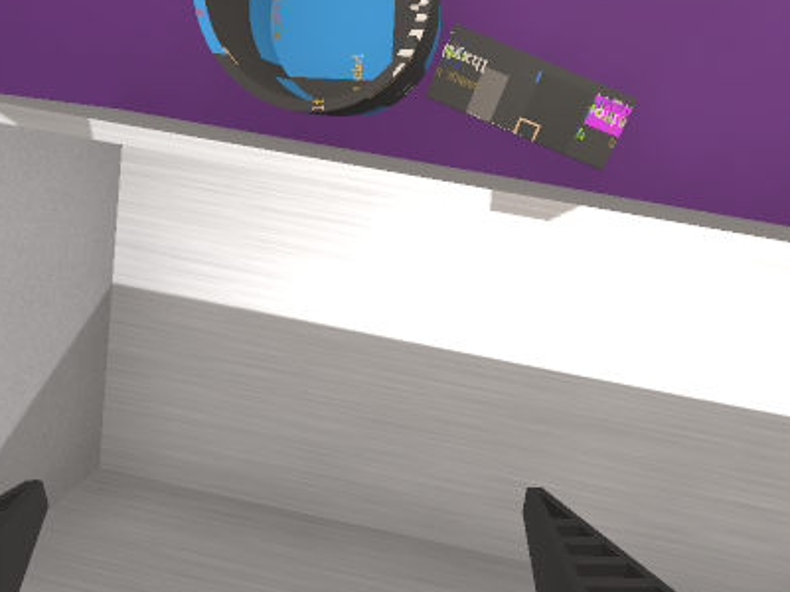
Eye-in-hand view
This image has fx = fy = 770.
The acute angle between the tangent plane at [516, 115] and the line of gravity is 90°.
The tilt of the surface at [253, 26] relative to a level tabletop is 88°.
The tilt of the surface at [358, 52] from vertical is 90°.
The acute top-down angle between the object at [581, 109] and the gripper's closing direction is 21°.
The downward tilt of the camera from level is 78°.
